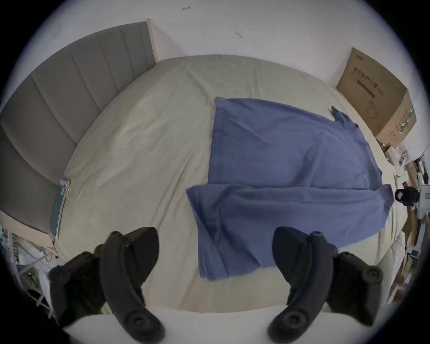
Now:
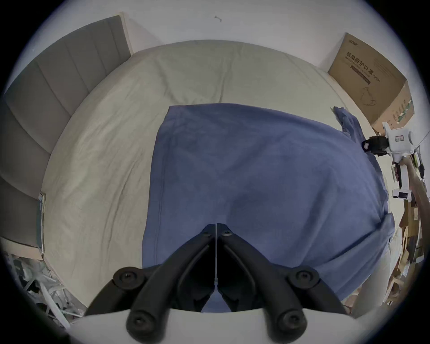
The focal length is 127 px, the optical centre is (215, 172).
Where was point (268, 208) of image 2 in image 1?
[295, 192]
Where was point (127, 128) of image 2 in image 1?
[177, 126]
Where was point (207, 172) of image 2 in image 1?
[253, 164]
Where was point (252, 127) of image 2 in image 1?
[280, 135]
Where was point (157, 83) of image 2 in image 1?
[196, 92]
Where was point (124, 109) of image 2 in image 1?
[169, 110]
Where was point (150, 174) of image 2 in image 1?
[207, 163]
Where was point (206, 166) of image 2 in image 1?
[251, 160]
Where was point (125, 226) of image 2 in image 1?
[183, 205]
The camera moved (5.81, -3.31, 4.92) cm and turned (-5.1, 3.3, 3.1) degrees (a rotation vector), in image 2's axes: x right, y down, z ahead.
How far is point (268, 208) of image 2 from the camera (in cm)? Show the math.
Same point in image 1: (295, 192)
Lens distortion: too large to triangulate
Depth ~ 13.8 cm
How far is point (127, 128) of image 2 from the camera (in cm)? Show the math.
Same point in image 1: (177, 126)
Lens distortion: too large to triangulate
Depth ~ 18.1 cm
